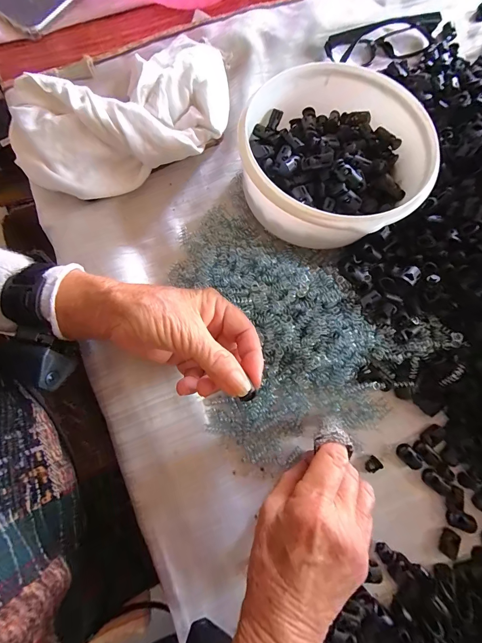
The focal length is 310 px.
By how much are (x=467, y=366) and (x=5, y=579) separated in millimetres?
374

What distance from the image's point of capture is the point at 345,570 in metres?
0.22

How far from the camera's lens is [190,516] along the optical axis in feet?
0.92

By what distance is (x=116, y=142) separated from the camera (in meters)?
0.27

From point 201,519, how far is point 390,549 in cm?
16.4

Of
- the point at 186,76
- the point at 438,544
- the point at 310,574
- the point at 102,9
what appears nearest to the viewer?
the point at 310,574

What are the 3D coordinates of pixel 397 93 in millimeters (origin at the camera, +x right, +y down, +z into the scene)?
(139, -205, 272)

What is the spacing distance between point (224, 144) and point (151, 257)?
151mm

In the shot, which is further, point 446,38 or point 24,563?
point 446,38

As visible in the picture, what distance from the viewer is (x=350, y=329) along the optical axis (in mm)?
280

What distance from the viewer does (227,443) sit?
0.29 metres

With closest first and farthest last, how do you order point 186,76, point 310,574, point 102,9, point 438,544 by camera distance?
point 310,574 < point 186,76 < point 438,544 < point 102,9

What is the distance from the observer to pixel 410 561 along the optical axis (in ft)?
1.00

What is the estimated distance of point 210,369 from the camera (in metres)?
0.21

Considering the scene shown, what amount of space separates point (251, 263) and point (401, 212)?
0.418 ft

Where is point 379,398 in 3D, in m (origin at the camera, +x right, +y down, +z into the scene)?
(0.125, 0.068, 0.312)

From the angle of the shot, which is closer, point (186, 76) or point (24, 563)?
point (24, 563)

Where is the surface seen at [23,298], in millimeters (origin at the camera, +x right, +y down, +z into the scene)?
(-165, -19, 222)

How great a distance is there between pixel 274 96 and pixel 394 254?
0.18 meters

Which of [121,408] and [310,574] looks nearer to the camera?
[310,574]

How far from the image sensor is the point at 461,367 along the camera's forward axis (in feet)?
0.96

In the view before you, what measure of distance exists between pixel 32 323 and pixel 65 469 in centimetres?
14.1

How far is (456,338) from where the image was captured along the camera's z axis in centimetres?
28.8
